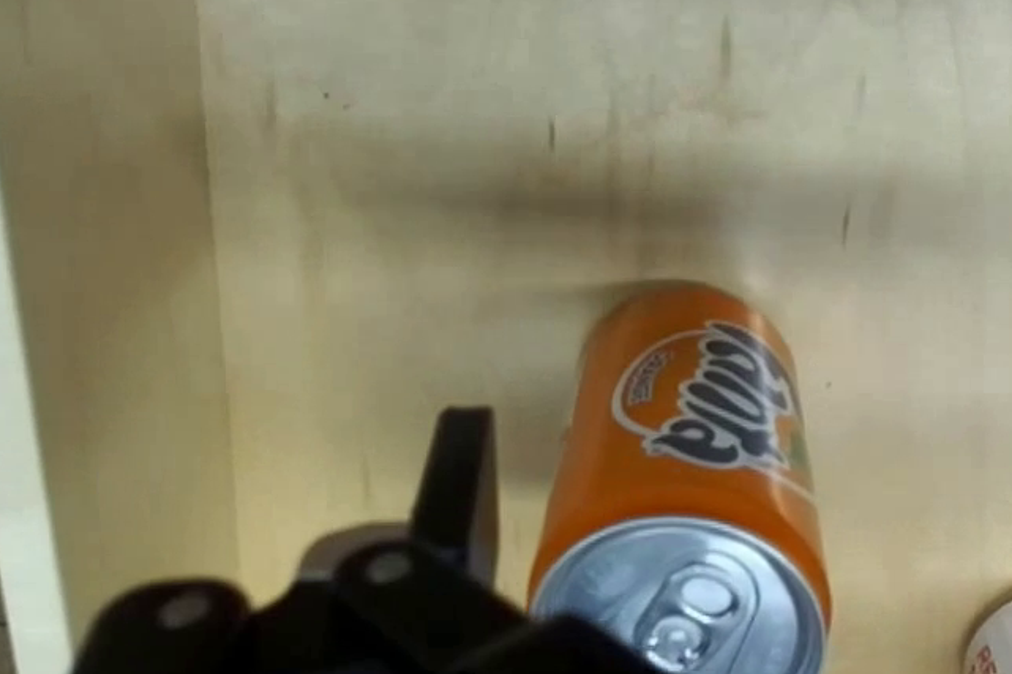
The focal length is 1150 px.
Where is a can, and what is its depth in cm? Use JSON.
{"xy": [681, 556], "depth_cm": 20.2}
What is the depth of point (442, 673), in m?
0.096
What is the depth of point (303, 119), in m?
0.285
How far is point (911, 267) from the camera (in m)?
0.286
